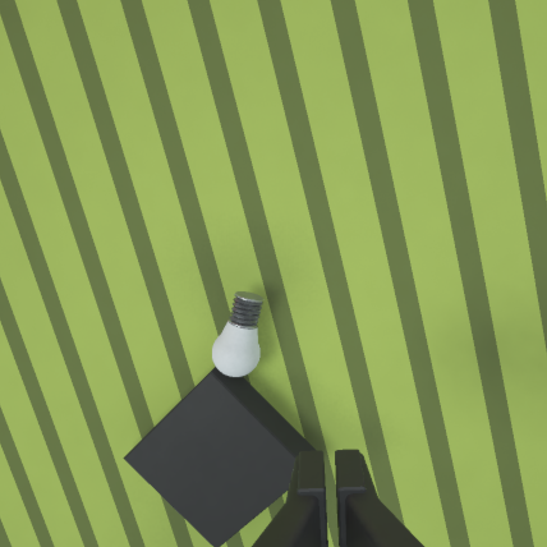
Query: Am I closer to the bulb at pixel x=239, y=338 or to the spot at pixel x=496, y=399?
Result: the bulb at pixel x=239, y=338
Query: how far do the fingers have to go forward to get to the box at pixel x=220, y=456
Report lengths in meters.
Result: 0.08m
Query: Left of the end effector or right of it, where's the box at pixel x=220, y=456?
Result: left
